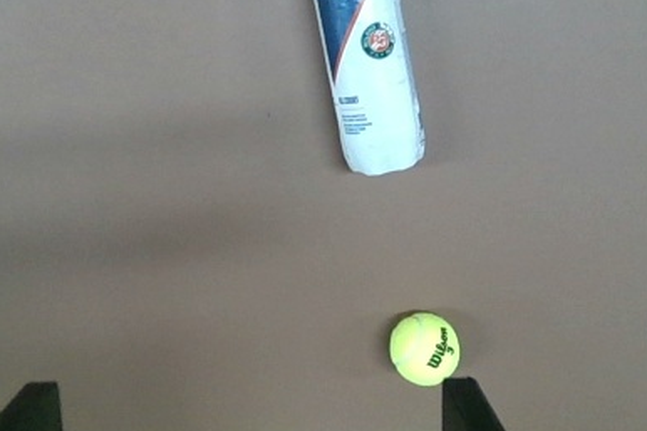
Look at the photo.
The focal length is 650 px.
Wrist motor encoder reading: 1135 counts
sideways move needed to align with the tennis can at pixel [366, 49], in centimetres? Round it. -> Right by 7 cm.
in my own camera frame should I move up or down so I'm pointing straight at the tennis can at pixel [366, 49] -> Up.
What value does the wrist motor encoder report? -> The wrist motor encoder reports 1135 counts.
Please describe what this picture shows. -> The picture shows a yellow-green tennis ball and a white and blue cylindrical container lying on a plain brownish-grey surface, with two dark gripper fingers visible at the bottom edge.
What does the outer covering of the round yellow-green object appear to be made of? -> It appears to be made of felt.
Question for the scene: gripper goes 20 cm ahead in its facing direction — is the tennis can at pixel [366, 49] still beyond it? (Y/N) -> Y.
